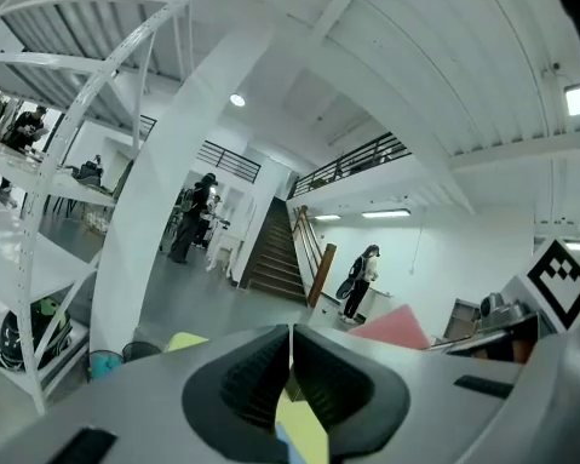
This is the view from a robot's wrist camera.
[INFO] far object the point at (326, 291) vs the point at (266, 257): the point at (326, 291)
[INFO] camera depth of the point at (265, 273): 11.1 feet
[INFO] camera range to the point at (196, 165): 17.6 feet
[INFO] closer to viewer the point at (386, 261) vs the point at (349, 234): the point at (386, 261)
